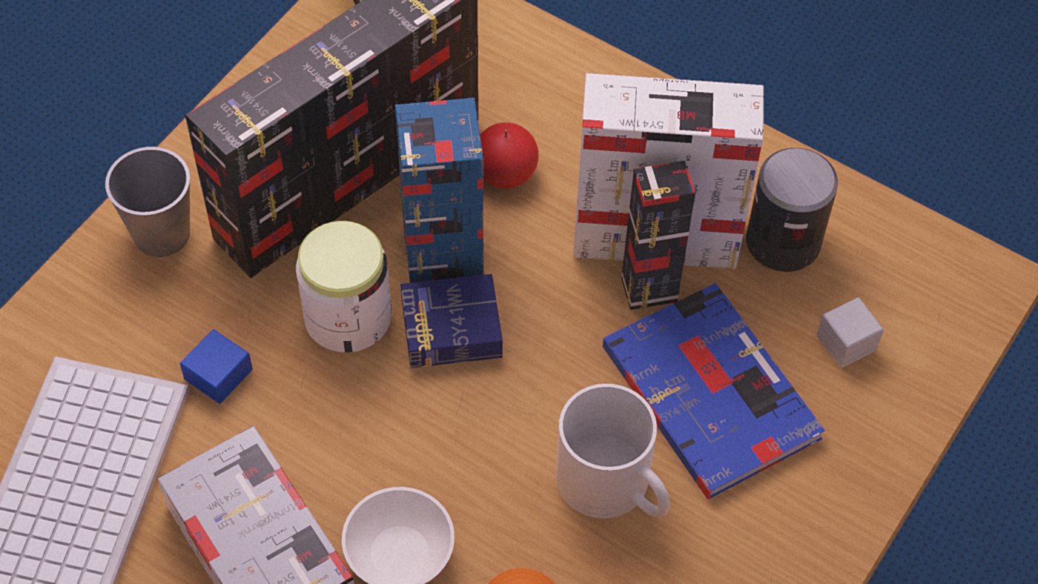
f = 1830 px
Checking: how far is the cube located at x=850, y=332 from my camera right now? (Unit: feet) 5.6
Checking: how far is the spot at pixel x=209, y=467 from my camera right now? (Unit: feet) 5.2
Checking: how far is the jar located at x=344, y=286 from my camera right now? (Unit: feet) 5.4
Checking: how far is the block located at x=216, y=366 from my camera right now? (Unit: feet) 5.5
Checking: how far is the spot at pixel x=462, y=307 from my camera right now? (Unit: feet) 5.6
Checking: how far is the spot at pixel x=149, y=389 from my camera right now? (Unit: feet) 5.5
Tell me: the spot at pixel x=638, y=13 or the can located at x=791, y=209, which is nearer the camera? can located at x=791, y=209
